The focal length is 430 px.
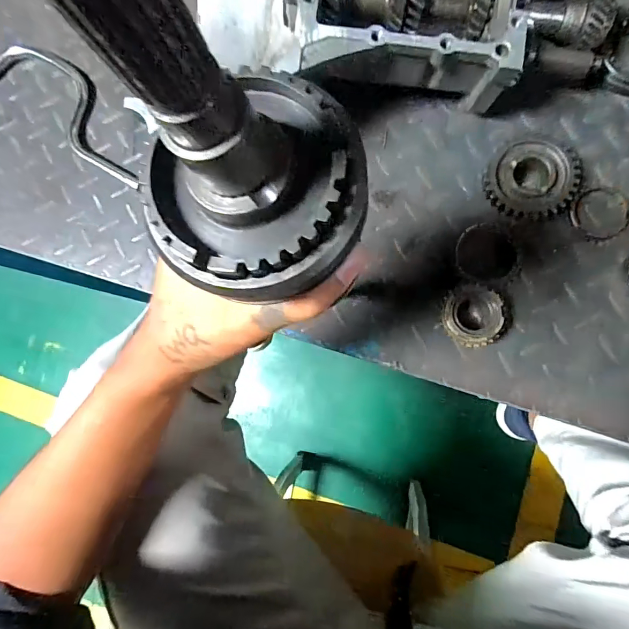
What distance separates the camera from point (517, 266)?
1.281 feet

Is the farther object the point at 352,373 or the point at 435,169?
the point at 352,373

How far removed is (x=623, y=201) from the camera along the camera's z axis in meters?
0.387

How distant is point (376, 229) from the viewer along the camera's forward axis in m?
0.414

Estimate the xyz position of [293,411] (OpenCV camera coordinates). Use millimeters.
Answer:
(-54, 248, 1086)

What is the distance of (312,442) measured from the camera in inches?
42.08

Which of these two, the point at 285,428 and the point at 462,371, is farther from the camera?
the point at 285,428

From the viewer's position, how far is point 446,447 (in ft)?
3.283

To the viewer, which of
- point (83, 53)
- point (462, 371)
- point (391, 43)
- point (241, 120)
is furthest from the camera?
point (83, 53)

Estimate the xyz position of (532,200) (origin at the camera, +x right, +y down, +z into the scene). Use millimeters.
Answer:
(192, -100, 375)

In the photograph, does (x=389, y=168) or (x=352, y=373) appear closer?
(x=389, y=168)

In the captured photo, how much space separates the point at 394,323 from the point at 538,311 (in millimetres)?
131

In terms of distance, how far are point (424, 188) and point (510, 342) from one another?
0.548 ft

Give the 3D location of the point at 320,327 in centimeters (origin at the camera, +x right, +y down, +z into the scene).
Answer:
(0.6, 1.3, 40.6)

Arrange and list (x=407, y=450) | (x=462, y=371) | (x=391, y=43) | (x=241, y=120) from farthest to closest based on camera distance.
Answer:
(x=407, y=450) → (x=462, y=371) → (x=391, y=43) → (x=241, y=120)

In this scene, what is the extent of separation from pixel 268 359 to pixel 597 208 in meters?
0.825

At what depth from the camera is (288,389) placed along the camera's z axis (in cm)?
109.1

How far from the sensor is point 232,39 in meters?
0.449

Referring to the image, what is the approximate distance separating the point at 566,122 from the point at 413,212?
6.54 inches

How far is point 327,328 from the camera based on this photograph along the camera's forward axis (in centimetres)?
40.6

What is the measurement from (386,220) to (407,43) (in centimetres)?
14.7

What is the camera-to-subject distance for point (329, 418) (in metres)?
1.070

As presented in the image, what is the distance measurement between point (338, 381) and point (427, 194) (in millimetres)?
721
